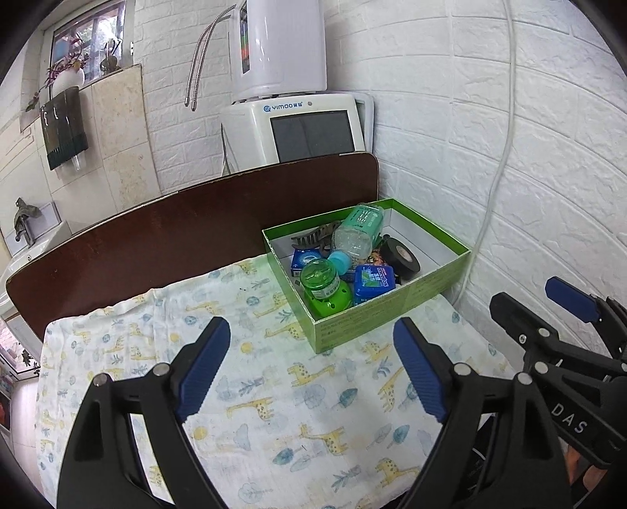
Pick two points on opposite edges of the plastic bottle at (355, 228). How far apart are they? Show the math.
Real size ≈ 5.6 cm
Endpoints: (344, 219), (373, 243)
Size in the image = sqrt((373 - 344)^2 + (243 - 219)^2) = 38 px
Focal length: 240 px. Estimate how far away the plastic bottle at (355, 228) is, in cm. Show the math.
Depth = focal length * real size / size in the image = 240 * 5.6 / 38 = 35.4 cm
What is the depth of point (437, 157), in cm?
33.9
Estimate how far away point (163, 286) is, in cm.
35.0
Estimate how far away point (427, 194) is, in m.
0.389
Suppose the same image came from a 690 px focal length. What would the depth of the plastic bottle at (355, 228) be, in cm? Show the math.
Depth = focal length * real size / size in the image = 690 * 5.6 / 38 = 101.7 cm
